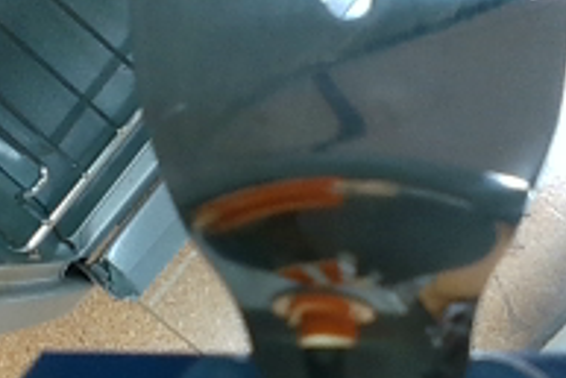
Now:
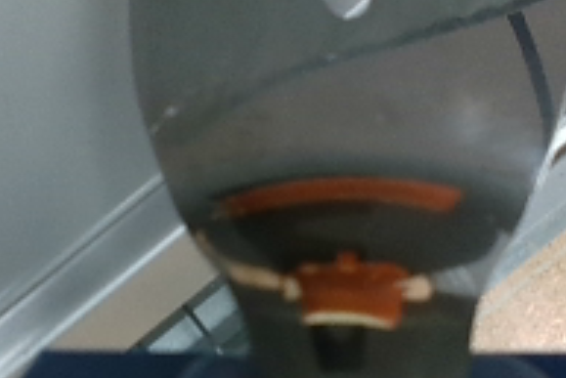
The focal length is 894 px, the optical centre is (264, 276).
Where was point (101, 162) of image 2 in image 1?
out of view
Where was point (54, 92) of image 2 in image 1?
out of view
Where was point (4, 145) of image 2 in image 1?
out of view
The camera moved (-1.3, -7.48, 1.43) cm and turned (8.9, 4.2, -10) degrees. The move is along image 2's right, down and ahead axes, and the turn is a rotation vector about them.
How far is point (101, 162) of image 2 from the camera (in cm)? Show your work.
Same point in image 1: out of view, so can't triangulate
Depth by eye ≈ 15.6 cm
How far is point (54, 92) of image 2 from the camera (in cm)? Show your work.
Same point in image 1: out of view, so can't triangulate
Depth by eye ≈ 15.7 cm
